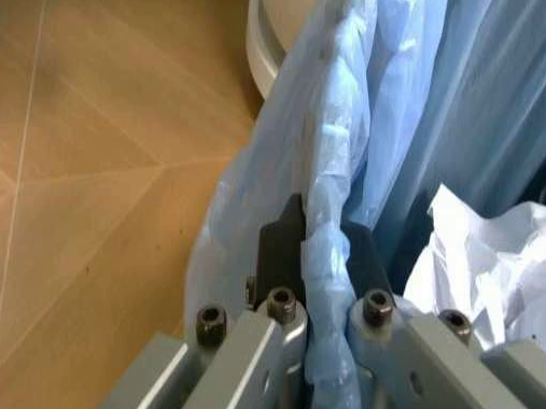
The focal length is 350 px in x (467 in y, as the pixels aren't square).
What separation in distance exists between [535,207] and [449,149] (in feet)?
0.145

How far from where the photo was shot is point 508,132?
0.167m

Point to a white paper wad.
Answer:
[525,279]

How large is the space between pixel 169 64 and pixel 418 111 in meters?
0.549

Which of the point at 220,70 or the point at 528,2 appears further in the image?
the point at 220,70

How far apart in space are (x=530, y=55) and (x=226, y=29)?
0.597m

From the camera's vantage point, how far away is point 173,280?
17.76 inches

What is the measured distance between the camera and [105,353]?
40.3 cm

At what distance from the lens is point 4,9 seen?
2.035 feet

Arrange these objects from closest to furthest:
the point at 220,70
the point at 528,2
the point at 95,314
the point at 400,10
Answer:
the point at 400,10 < the point at 528,2 < the point at 95,314 < the point at 220,70

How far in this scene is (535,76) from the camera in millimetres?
156

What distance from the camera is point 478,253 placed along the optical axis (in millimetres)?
161

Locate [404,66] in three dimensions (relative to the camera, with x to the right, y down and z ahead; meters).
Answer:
(0.050, -0.040, 0.132)

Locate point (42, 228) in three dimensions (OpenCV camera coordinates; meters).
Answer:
(-0.301, 0.024, 0.456)

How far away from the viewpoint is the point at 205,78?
615 mm

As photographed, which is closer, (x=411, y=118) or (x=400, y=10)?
(x=400, y=10)

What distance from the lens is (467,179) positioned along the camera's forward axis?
0.581 ft

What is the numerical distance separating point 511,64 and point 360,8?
9.5 centimetres
